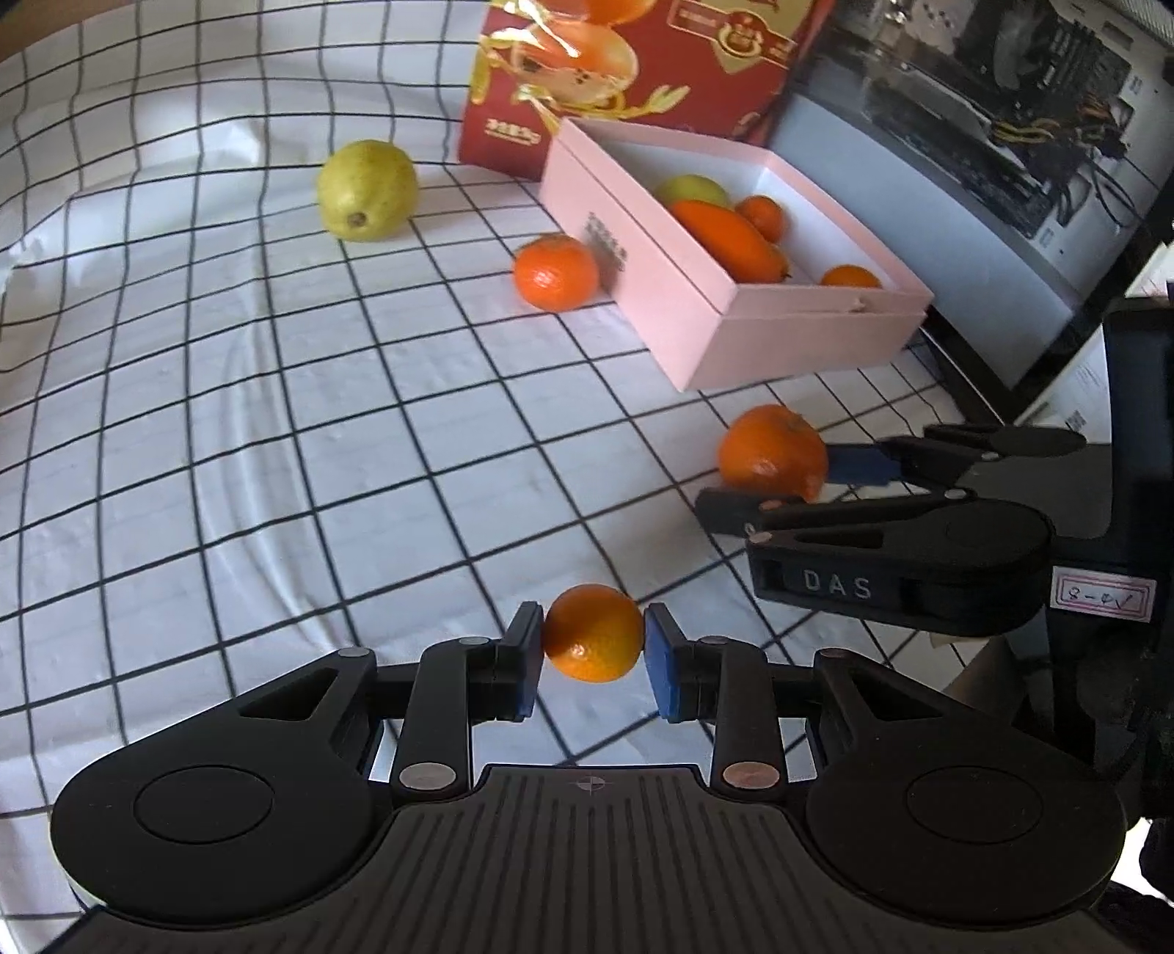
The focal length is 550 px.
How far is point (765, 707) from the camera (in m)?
0.074
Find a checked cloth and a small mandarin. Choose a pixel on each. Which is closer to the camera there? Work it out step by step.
Checked cloth: at (293, 456), depth ~ 19.2 cm
Small mandarin: at (593, 632), depth ~ 13.4 cm
Compare the depths: 13.4 < 19.2
Closer to the camera: small mandarin
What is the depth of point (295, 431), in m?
0.199
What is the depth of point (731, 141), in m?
0.358
